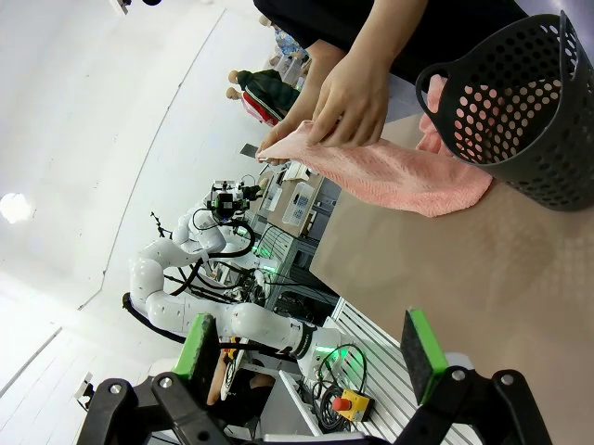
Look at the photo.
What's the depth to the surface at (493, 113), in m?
0.45 m
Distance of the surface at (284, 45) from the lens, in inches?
139 in
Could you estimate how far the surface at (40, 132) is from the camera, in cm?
314 cm
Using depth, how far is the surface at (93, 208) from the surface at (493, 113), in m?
4.17 m
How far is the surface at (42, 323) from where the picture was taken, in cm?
286 cm
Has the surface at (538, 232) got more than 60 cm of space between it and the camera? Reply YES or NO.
NO
